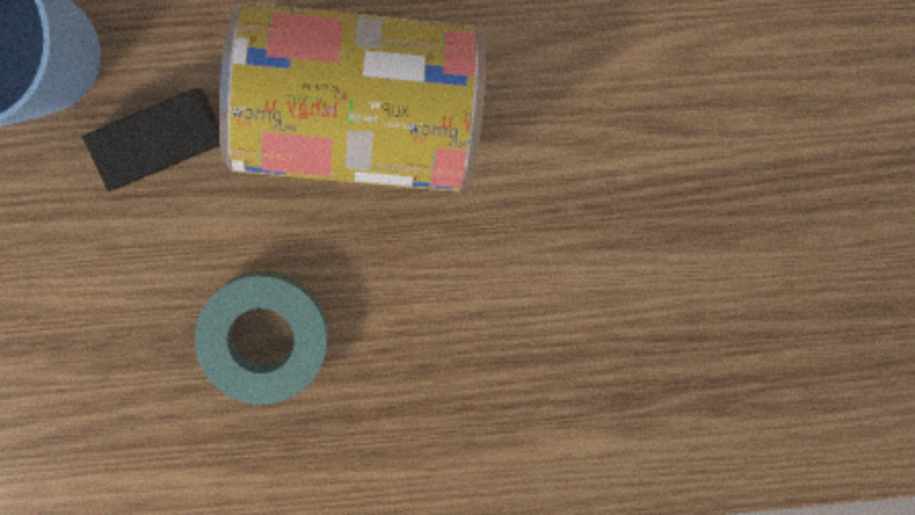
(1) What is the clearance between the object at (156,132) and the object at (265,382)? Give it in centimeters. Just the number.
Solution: 6.1
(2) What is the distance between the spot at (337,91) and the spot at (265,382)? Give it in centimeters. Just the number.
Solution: 15.2
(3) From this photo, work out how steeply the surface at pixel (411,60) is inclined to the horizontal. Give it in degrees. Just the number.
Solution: 29
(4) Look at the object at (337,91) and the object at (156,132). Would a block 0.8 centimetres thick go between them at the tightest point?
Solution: No.
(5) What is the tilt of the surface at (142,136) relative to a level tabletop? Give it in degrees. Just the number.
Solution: 0
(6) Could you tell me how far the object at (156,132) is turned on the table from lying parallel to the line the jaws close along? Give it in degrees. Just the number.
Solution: 23
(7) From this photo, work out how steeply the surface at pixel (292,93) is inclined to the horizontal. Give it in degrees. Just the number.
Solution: 1
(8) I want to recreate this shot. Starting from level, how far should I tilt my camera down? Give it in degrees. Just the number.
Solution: 81
